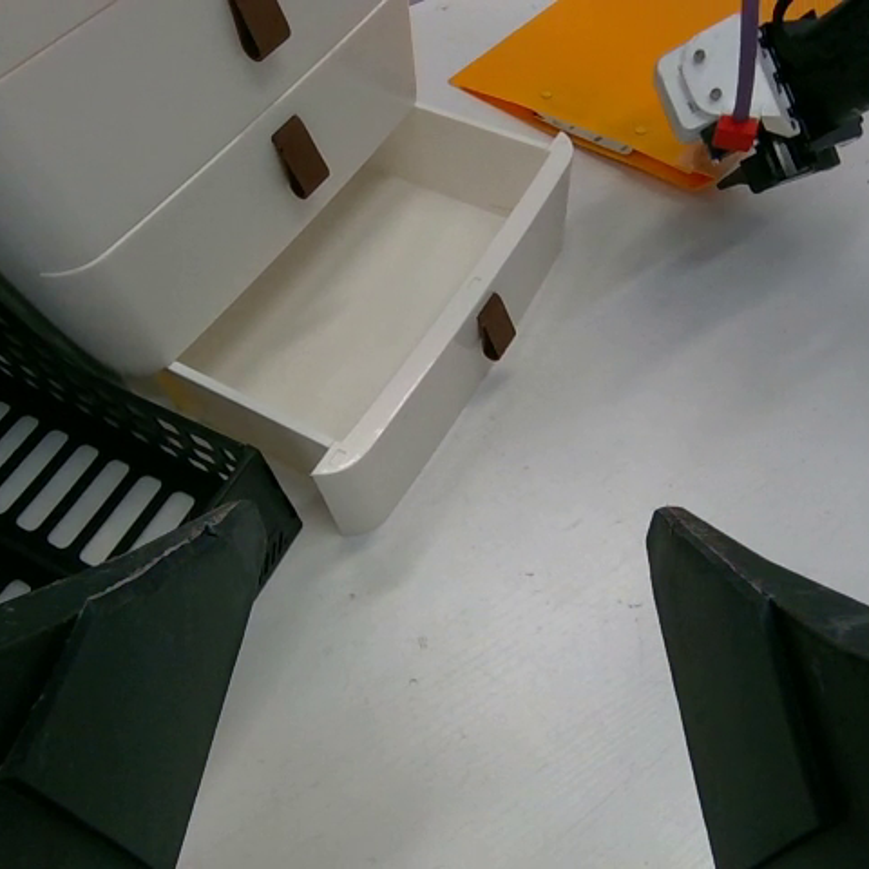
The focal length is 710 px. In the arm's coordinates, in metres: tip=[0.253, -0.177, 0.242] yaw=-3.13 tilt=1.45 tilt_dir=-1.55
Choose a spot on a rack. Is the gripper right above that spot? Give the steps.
Rack: at (20, 471)
Where the gripper would land: (469, 728)
Error right in the picture ≈ -0.265 m
Error up in the picture ≈ 0.137 m
Picture right, in the arm's axes = (cos(yaw), sin(yaw)) = (cos(-3.13), sin(-3.13)) = (-1.000, -0.012)
Picture up, in the arm's axes = (-sin(yaw), cos(yaw)) = (0.012, -1.000)
Move = error right × picture right + error up × picture up = -0.265 × (-1.000, -0.012) + 0.137 × (0.012, -1.000) = (0.267, -0.134) m
Goal = tip + move = (0.253, -0.177) + (0.267, -0.134) = (0.520, -0.311) m
Length of the move = √(0.267² + (-0.134)²) = 0.299 m
Lined up (within 0.02 m)? 0.299 ≥ 0.02, so no
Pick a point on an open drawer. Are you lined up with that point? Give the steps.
Open drawer: at (364, 299)
Where the gripper would land: (469, 728)
Error right in the picture ≈ -0.074 m
Error up in the picture ≈ 0.267 m
Picture right, in the arm's axes = (cos(yaw), sin(yaw)) = (cos(-3.13), sin(-3.13)) = (-1.000, -0.012)
Picture up, in the arm's axes = (-sin(yaw), cos(yaw)) = (0.012, -1.000)
Move = error right × picture right + error up × picture up = -0.074 × (-1.000, -0.012) + 0.267 × (0.012, -1.000) = (0.077, -0.266) m
Goal = tip + move = (0.253, -0.177) + (0.077, -0.266) = (0.330, -0.443) m
Length of the move = √(0.077² + (-0.266)²) = 0.277 m
Lined up (within 0.02 m)? 0.277 ≥ 0.02, so no
